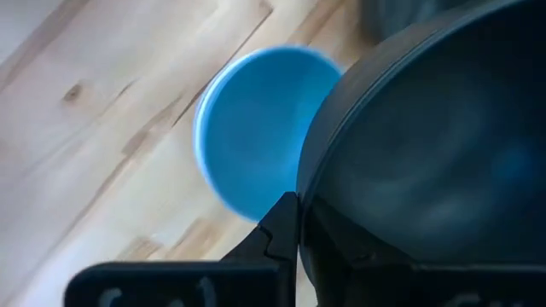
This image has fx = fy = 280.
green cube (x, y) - Not in frame
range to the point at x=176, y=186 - 308 mm
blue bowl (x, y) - x=252, y=128
